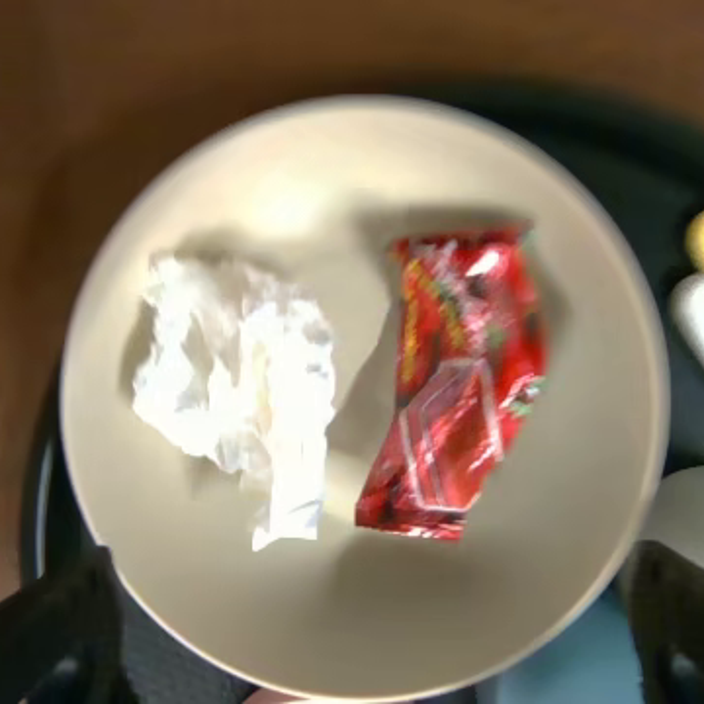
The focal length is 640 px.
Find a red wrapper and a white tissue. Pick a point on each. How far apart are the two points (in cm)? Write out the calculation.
Red wrapper: at (470, 364), depth: about 23.8 cm
White tissue: at (235, 372), depth: about 23.4 cm
Difference in the image plane: about 8.7 cm
Depth difference = 23.8 - 23.4 = 0.4 cm
Straight-line distance = sqrt(difference in the image plane^2 + depth difference^2) = sqrt(8.7^2 + 0.4^2) = 8.7 cm
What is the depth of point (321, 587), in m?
0.257
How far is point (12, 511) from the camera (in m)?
0.274
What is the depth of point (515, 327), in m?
0.238
